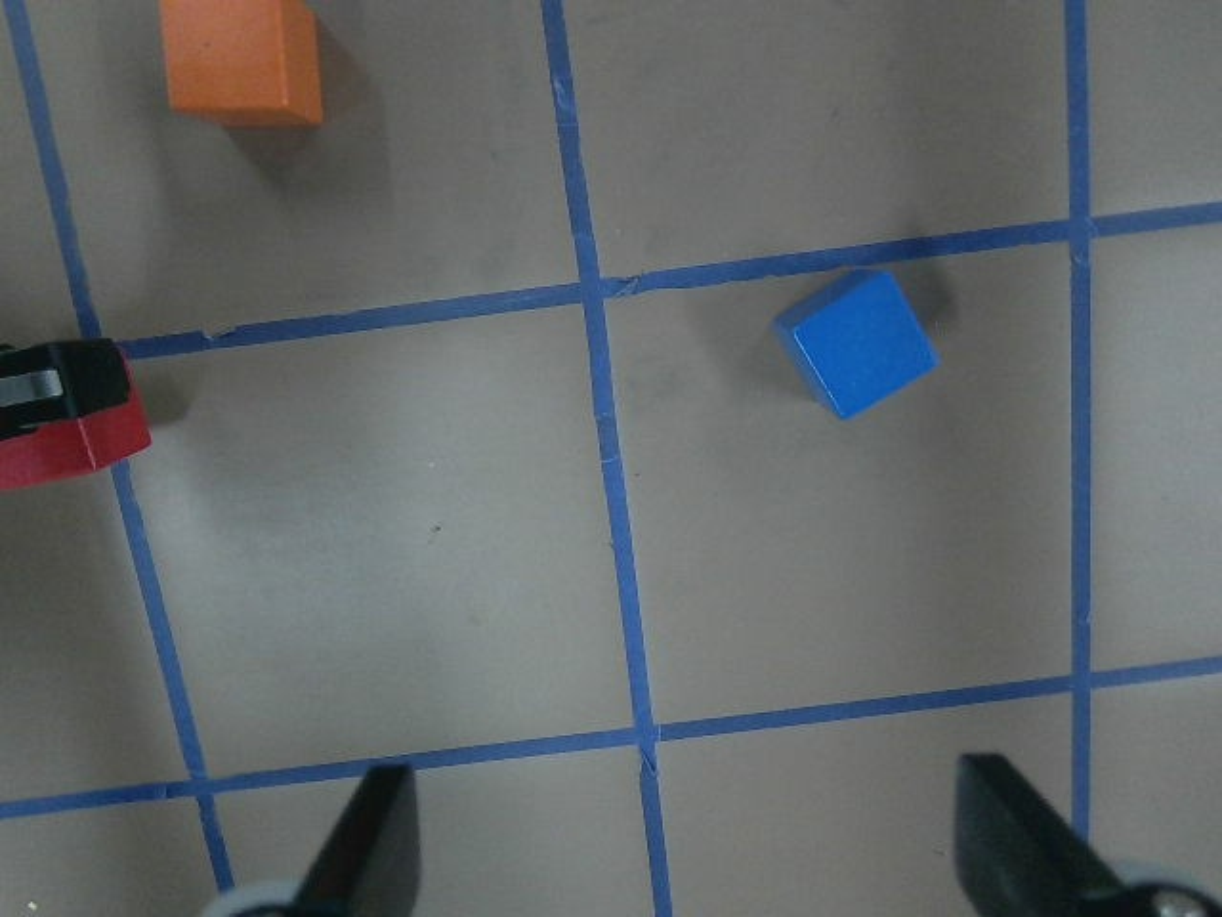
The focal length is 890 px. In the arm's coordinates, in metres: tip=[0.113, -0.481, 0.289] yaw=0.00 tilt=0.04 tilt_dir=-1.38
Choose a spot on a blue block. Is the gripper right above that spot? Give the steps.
Blue block: pixel (854, 339)
Spot straight below the gripper: (634, 482)
Error right in the image ≈ 0.095 m
Error up in the image ≈ 0.072 m
Image right, in the arm's axes = (cos(yaw), sin(yaw)) = (cos(0.00), sin(0.00)) = (1.000, 0.000)
Image up, in the arm's axes = (-sin(yaw), cos(yaw)) = (0.000, 1.000)
Move = error right × image right + error up × image up = 0.095 × (1.000, 0.000) + 0.072 × (0.000, 1.000) = (0.095, 0.072) m
Target = tip + move = (0.113, -0.481) + (0.095, 0.072) = (0.208, -0.409) m
Distance to move = √(0.095² + 0.072²) = 0.119 m
Lined up (within 0.02 m)? 0.119 ≥ 0.02, so no
